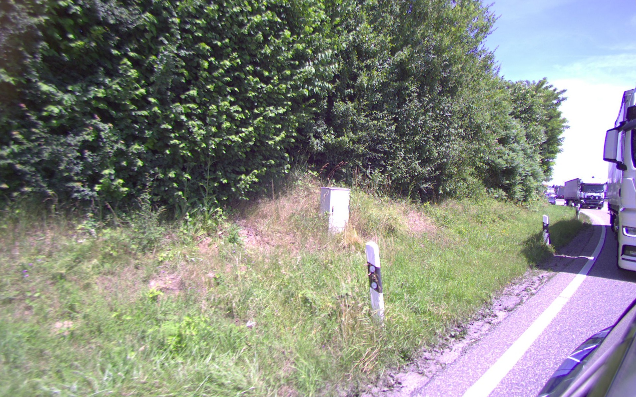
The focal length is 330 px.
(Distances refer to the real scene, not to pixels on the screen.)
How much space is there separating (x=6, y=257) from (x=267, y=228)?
3630 millimetres

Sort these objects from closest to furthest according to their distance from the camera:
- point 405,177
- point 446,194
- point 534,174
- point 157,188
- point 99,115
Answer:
point 99,115, point 157,188, point 405,177, point 446,194, point 534,174

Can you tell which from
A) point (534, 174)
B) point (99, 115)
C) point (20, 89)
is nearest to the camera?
point (20, 89)

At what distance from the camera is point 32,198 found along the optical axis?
4.23 metres

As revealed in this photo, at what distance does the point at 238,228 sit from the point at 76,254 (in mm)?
2570

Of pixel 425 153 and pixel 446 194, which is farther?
pixel 446 194

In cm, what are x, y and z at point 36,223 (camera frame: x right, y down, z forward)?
(-336, 34, 399)

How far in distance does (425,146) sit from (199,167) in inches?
305

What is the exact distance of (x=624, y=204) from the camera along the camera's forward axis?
609 centimetres

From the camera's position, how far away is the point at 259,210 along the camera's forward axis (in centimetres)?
650

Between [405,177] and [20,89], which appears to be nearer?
[20,89]

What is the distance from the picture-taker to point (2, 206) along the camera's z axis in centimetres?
402

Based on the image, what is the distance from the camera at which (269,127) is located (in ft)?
21.6

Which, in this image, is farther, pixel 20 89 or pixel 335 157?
pixel 335 157

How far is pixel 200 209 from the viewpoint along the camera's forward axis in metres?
5.52

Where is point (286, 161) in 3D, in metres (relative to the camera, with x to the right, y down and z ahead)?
(-0.66, -0.76, 7.76)

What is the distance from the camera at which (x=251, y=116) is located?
5829 millimetres

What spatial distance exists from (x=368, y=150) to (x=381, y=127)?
31.4 inches

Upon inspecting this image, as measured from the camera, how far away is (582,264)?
7.18 m

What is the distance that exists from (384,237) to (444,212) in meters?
4.04

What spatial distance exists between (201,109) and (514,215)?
17.3 meters

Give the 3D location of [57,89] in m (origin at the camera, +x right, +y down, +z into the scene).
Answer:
(-3.08, -1.22, 3.95)

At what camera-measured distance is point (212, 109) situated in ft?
16.7
